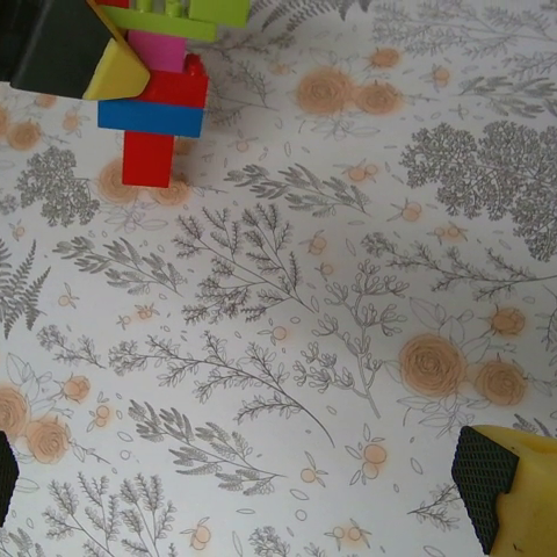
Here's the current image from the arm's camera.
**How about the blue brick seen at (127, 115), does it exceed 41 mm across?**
nope

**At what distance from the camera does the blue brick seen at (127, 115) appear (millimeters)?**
270 mm

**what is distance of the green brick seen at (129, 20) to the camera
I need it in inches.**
9.4 in

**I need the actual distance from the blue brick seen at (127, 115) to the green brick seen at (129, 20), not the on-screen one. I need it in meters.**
0.051 m

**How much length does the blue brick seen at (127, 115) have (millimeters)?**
61 mm

